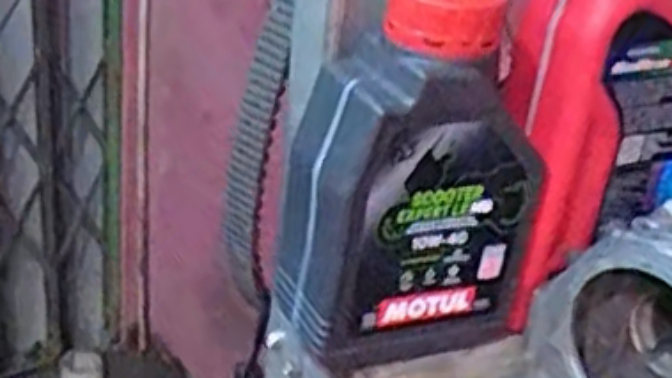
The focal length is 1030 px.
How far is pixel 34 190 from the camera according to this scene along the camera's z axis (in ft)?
6.44

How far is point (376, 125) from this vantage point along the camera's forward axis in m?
0.46

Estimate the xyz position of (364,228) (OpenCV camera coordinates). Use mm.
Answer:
(13, 18, 477)

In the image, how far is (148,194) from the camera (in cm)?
206.8

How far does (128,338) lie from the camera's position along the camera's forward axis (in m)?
2.22

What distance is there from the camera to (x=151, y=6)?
71.63 inches

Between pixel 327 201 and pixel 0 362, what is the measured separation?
1789 millimetres

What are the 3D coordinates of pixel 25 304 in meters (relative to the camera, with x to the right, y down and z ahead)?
(-0.633, 0.235, 2.082)

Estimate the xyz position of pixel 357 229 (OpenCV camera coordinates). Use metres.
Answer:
(0.010, 0.019, 0.476)

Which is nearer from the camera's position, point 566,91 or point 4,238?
point 566,91

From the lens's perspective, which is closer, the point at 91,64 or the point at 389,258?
the point at 389,258

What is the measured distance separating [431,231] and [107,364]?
6.034 ft

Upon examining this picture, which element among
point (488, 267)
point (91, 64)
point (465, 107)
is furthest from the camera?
point (91, 64)

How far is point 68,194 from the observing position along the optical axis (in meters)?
2.01

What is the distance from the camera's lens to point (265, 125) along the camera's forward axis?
21.49 inches

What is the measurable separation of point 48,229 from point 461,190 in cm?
165.7

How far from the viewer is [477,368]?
53.0 centimetres

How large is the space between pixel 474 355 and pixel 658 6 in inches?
7.66

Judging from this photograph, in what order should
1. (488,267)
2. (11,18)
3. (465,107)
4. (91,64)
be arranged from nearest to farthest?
(465,107) < (488,267) < (11,18) < (91,64)

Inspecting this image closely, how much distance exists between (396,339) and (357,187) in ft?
0.32

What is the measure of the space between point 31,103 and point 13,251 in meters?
0.33

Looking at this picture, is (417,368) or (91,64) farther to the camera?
(91,64)

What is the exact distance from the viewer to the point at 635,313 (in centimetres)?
50.2
